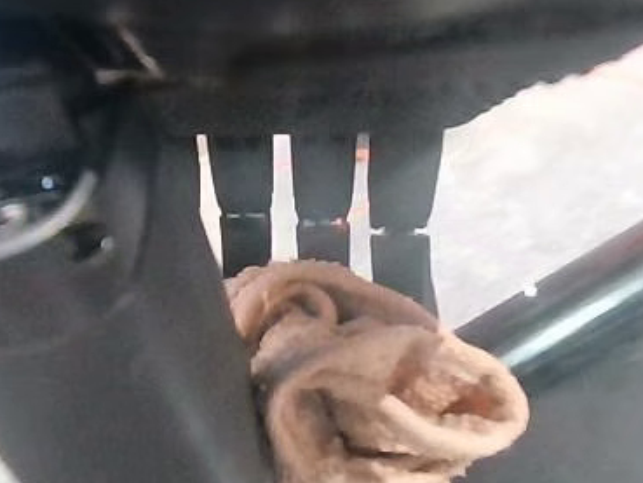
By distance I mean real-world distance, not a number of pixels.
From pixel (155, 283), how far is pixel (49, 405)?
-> 0.019 meters
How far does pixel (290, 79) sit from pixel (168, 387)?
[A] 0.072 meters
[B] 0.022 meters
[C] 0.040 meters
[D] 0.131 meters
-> [C] 0.040 meters
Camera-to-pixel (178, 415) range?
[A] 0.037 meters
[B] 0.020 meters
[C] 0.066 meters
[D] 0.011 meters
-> [C] 0.066 meters
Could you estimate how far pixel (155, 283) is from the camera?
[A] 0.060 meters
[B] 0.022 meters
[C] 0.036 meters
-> [A] 0.060 meters
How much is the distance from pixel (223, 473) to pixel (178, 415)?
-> 0.014 meters
